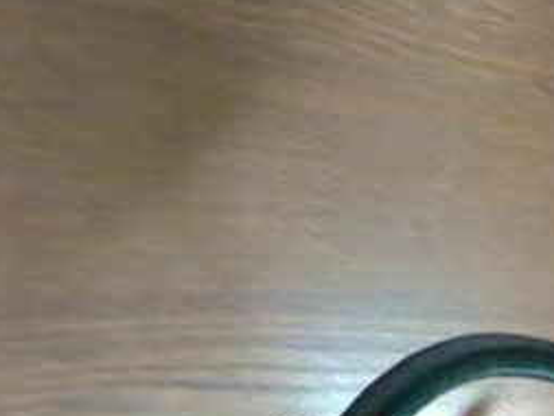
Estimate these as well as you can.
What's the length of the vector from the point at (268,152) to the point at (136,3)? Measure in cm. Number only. 8.5
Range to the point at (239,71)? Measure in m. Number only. 0.320
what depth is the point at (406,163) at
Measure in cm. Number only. 36.2
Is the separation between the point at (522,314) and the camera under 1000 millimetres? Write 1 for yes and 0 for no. 1
